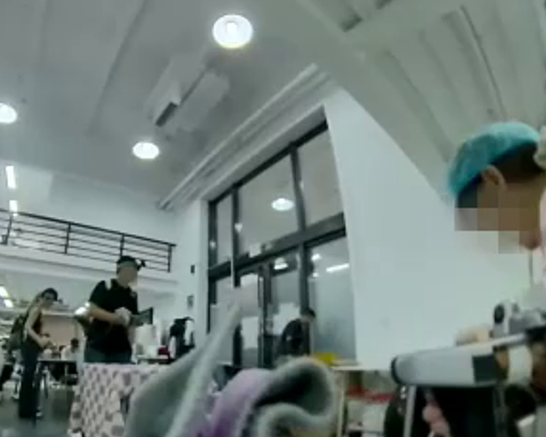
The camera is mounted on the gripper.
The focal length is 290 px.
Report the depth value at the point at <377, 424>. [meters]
Looks like 1.99 meters.
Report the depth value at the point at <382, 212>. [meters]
Looks like 3.53 meters.
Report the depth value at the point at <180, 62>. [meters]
Looks like 4.55 meters.
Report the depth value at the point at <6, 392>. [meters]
Looks like 2.62 meters.
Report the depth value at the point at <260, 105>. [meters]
Looks like 5.43 meters.
